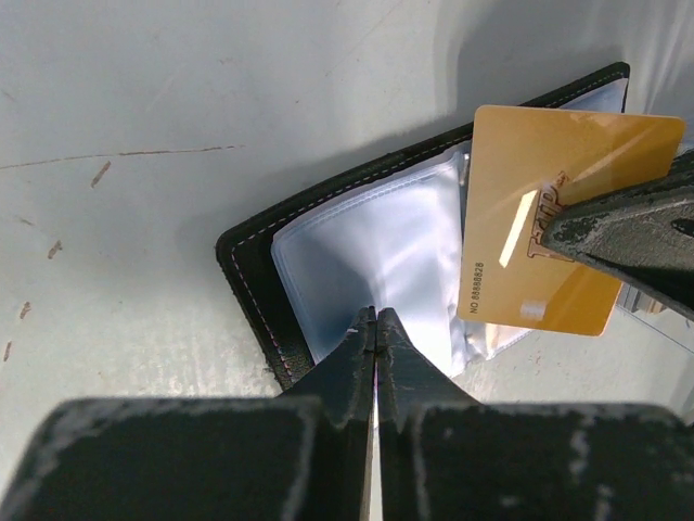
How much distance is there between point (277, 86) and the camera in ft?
0.360

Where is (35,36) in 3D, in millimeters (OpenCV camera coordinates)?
(-55, -40, 86)

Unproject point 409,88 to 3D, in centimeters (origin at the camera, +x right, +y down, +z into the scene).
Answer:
(1.7, -4.7, 12.6)

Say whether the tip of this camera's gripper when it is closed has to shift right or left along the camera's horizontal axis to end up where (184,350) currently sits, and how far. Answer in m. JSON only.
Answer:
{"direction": "left", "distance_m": 0.054}

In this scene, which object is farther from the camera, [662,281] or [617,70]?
[617,70]

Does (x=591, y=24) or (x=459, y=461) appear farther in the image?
(x=591, y=24)

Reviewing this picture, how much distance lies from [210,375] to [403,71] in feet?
0.332

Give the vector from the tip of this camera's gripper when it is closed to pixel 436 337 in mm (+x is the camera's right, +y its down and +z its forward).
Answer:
(24, 9, 22)

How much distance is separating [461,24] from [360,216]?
0.194ft

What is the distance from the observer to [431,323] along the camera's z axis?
166mm

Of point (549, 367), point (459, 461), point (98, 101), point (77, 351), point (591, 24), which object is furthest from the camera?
point (549, 367)

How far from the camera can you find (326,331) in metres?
0.144

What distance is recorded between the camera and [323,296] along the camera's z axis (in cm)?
13.8

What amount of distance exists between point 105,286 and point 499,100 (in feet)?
0.401

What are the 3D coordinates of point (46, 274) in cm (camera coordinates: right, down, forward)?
(-6.5, 0.3, 10.5)

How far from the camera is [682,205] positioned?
119mm

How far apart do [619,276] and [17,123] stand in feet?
0.509

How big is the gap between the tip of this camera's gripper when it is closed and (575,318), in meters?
0.073

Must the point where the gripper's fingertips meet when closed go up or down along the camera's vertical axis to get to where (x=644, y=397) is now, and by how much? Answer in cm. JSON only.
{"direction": "down", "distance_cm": 9.2}

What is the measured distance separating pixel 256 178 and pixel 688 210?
0.377 ft

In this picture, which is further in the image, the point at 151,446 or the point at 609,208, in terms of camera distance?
the point at 609,208

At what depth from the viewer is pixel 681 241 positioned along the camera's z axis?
12.4 cm

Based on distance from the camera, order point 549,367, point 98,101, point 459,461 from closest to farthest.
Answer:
point 459,461 → point 98,101 → point 549,367

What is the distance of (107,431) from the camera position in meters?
0.034

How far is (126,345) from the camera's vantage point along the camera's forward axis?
12.2 cm

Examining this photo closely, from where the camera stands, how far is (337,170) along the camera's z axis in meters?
0.128
